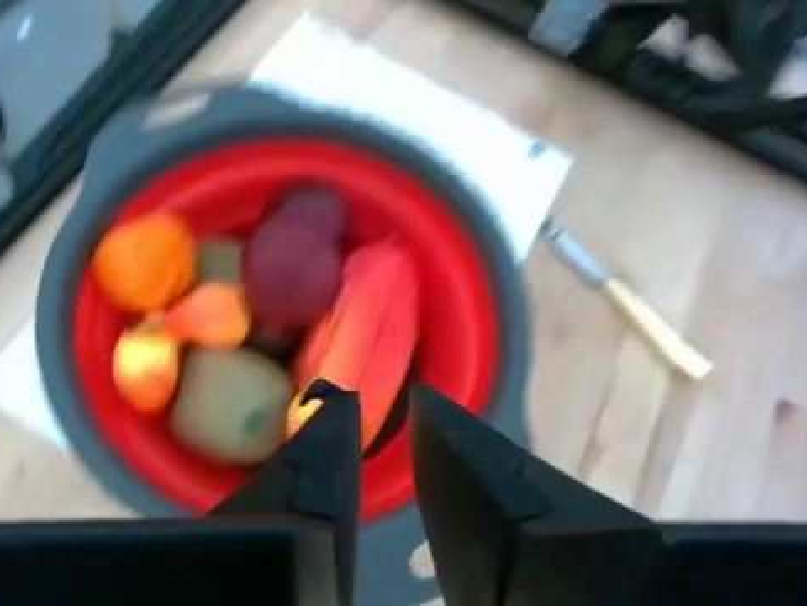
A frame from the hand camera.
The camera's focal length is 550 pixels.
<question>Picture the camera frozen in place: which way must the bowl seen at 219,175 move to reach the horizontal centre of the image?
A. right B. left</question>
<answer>A</answer>
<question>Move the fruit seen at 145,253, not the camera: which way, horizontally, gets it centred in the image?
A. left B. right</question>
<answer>B</answer>
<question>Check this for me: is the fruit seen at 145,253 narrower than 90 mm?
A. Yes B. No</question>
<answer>A</answer>
